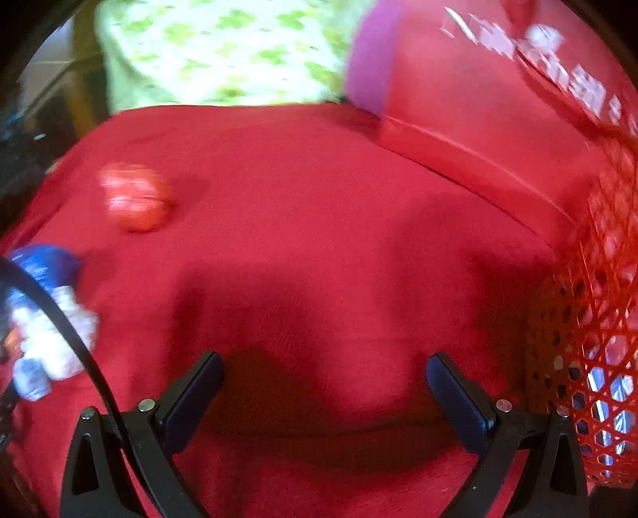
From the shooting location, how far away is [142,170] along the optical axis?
0.157m

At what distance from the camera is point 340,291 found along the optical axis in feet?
0.456

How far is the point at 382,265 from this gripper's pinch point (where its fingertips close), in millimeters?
62

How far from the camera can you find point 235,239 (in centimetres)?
16.3

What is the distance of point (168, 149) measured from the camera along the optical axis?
306 millimetres

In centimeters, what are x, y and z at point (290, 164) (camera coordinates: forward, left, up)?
(22.8, 3.4, 11.9)

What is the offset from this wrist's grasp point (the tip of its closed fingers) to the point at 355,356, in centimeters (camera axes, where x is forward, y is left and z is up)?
(-1.3, -1.4, -0.1)

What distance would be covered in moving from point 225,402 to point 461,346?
0.413ft

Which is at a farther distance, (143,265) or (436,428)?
(143,265)

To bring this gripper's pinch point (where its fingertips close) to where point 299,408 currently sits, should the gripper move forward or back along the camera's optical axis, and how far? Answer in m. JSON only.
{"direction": "back", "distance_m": 0.029}

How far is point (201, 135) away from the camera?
0.326 metres

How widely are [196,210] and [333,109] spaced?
376 mm

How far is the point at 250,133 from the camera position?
300 mm

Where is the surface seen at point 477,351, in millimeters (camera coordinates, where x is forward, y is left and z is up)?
(115, -87, -40)

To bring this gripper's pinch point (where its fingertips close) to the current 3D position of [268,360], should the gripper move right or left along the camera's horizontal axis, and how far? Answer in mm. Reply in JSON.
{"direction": "left", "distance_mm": 28}

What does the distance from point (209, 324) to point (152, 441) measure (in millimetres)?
83

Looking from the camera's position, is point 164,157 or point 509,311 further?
point 164,157

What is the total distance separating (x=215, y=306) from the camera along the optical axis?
13.2 cm

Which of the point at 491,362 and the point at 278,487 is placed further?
the point at 491,362

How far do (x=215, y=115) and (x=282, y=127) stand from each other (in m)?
0.238

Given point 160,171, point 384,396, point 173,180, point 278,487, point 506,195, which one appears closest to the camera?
point 278,487

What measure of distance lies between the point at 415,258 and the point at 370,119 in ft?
1.063

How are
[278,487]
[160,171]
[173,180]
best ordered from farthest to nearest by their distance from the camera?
[160,171]
[173,180]
[278,487]

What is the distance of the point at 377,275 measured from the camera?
0.146 metres

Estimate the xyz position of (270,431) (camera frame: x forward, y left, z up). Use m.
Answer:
(0.093, 0.023, -0.067)

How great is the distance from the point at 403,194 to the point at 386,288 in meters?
0.103

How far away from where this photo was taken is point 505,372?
10.5 centimetres
